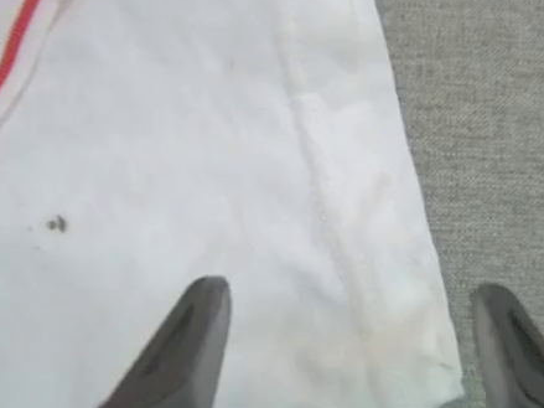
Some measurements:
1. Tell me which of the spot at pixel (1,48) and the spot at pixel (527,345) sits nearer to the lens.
The spot at pixel (527,345).
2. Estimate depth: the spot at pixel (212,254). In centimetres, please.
Roughly 13.9 cm.
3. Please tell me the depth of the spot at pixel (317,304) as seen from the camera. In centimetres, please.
Roughly 13.7 cm.
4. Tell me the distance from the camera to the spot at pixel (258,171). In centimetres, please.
Roughly 14.2 cm.
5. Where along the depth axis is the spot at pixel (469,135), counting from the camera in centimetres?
Roughly 14.3 cm.
